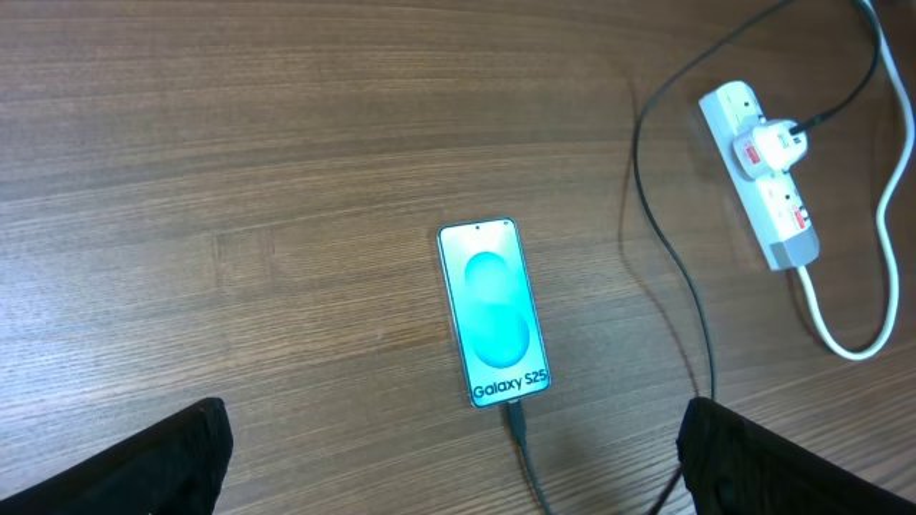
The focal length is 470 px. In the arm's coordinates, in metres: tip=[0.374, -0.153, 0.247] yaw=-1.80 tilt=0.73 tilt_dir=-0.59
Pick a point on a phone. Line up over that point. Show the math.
Phone: at (494, 315)
Where the gripper would land: (347, 378)
Offset right in the picture ≈ 0.113 m
Offset up in the picture ≈ 0.050 m
Picture right, in the arm's axes = (cos(yaw), sin(yaw)) = (cos(-1.80), sin(-1.80)) = (-0.227, -0.974)
Picture up, in the arm's axes = (-sin(yaw), cos(yaw)) = (0.974, -0.227)
Move = offset right × picture right + offset up × picture up = 0.113 × (-0.227, -0.974) + 0.050 × (0.974, -0.227) = (0.023, -0.121) m
Goal = tip + move = (0.374, -0.153) + (0.023, -0.121) = (0.397, -0.274) m
Length of the move = √(0.023² + (-0.121)²) = 0.123 m
Already lined up (within 0.02 m)? 0.123 ≥ 0.02, so no
